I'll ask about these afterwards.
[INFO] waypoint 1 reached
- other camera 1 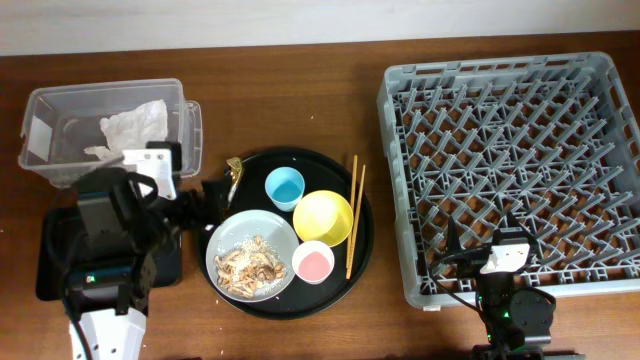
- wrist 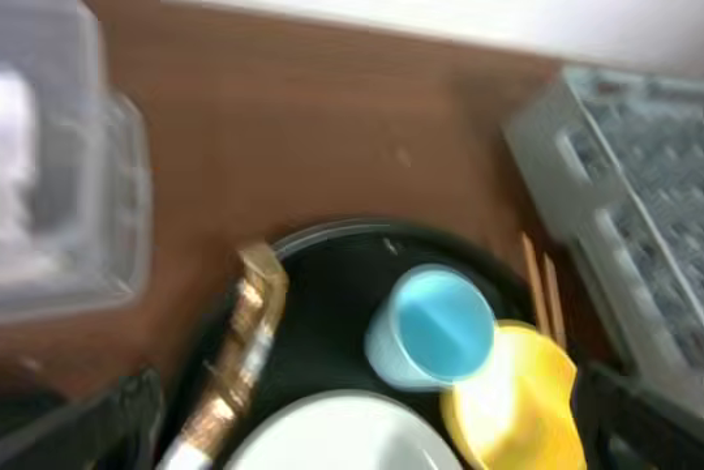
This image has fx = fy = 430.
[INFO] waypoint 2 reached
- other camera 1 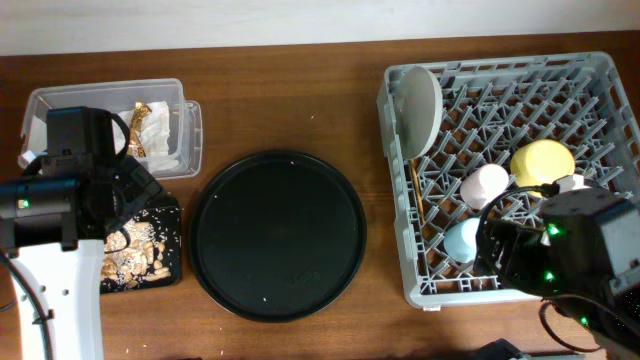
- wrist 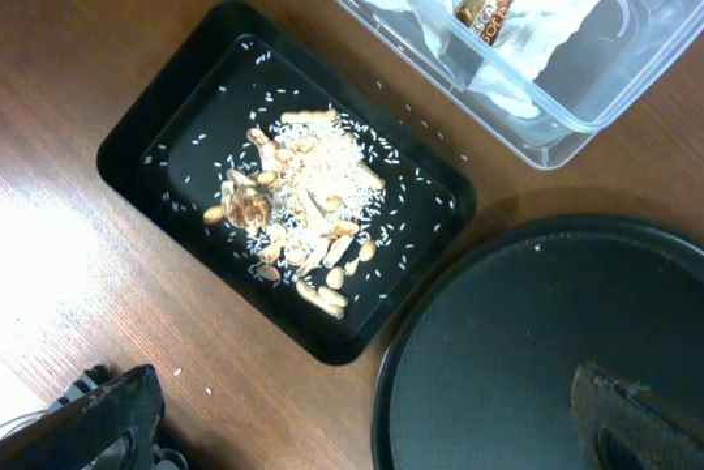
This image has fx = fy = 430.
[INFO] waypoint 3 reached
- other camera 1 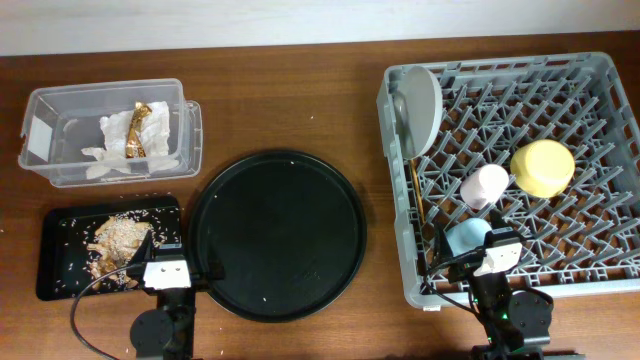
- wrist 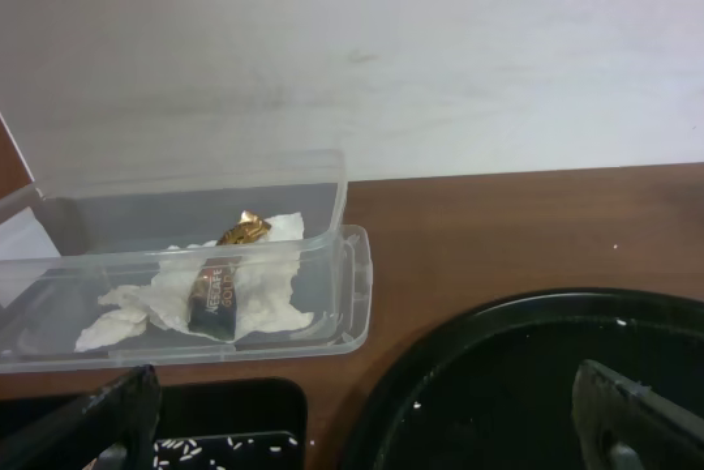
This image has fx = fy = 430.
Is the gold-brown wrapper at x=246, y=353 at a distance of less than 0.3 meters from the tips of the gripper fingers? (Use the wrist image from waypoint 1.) yes
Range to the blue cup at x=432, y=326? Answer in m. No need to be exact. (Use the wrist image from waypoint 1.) It's roughly 0.34 meters from the lens.
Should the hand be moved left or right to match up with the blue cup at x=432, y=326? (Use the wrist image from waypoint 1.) Confirmed: right.
